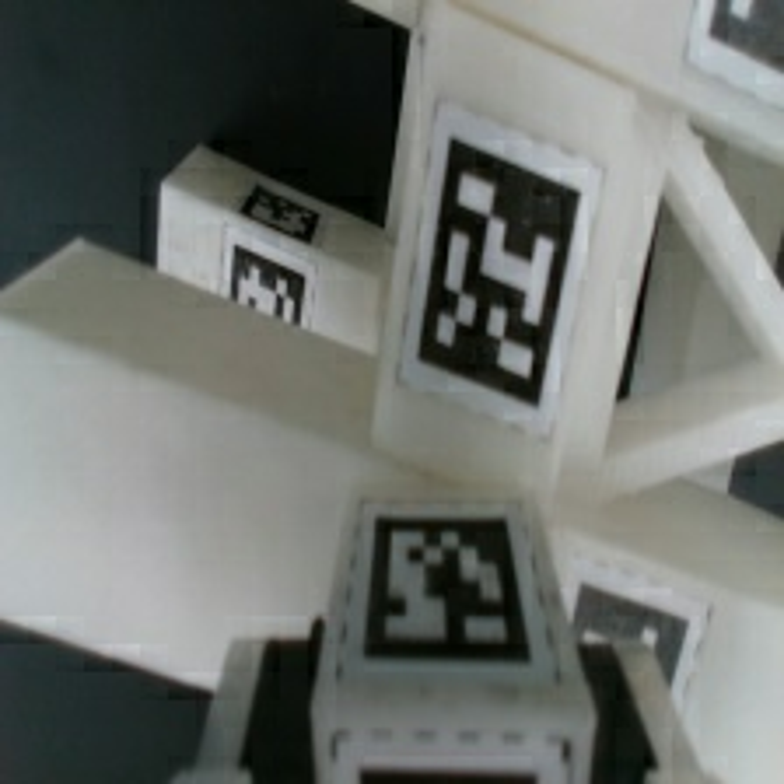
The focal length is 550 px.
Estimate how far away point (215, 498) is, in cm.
8.9
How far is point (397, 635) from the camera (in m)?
0.064
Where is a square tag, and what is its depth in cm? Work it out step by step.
Position in the image: (502, 250)
Edge pixels: (417, 254), (575, 284)
Span in pixels = √((575 − 417)² + (284 − 254)²) = 161 px
Actual span ≈ 2.4 cm
Distance = focal length × actual span / span in pixels = 550 × 2.4 / 161 = 8.2 cm
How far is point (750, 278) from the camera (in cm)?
9.3
